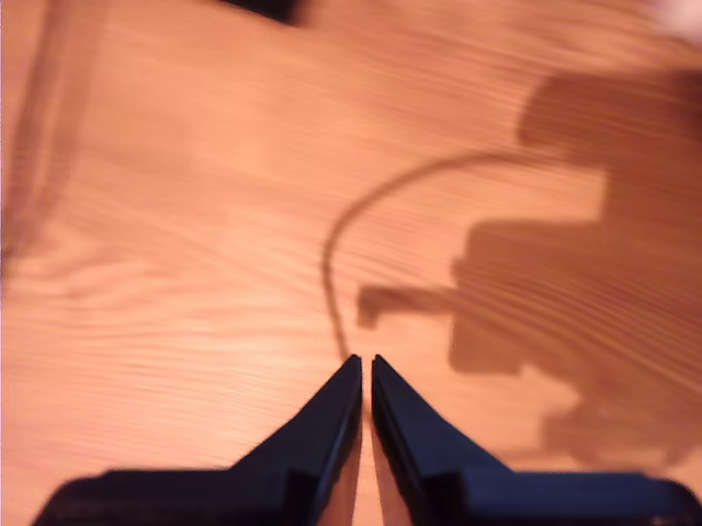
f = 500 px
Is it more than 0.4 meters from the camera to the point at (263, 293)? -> No.
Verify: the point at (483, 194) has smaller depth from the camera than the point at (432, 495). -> No.
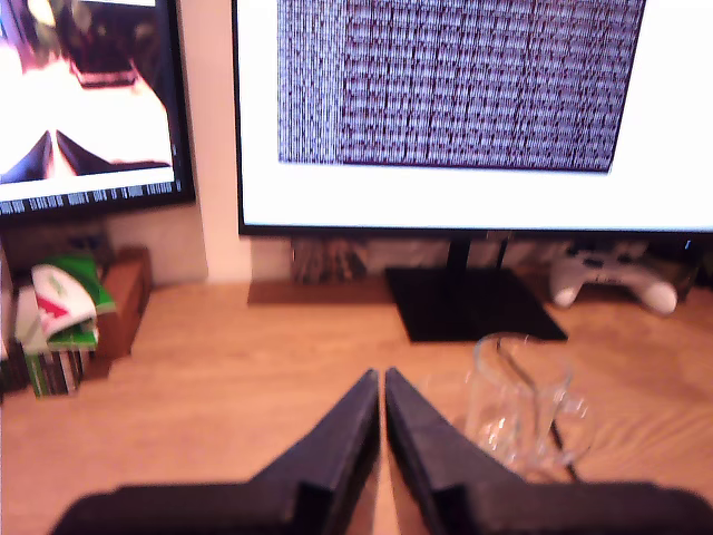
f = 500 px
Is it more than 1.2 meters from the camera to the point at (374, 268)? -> No.
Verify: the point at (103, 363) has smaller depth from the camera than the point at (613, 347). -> Yes.
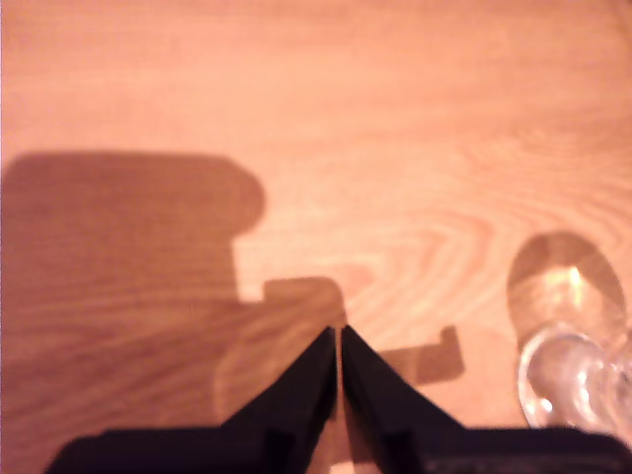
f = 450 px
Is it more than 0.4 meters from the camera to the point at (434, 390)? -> No.
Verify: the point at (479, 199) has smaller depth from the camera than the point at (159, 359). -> No.
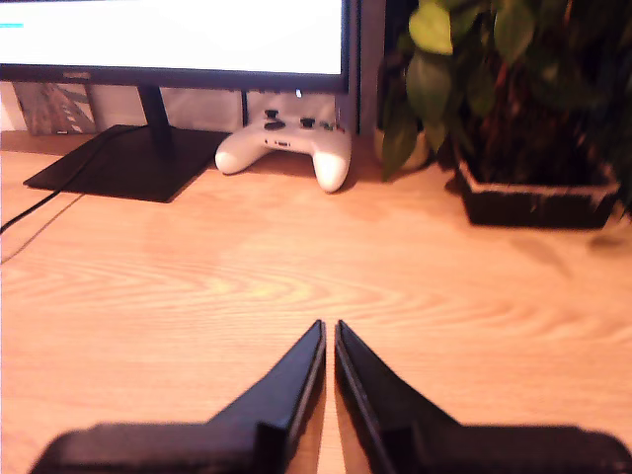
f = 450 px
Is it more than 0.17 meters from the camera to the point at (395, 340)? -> Yes.
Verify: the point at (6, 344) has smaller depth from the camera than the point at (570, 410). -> No.
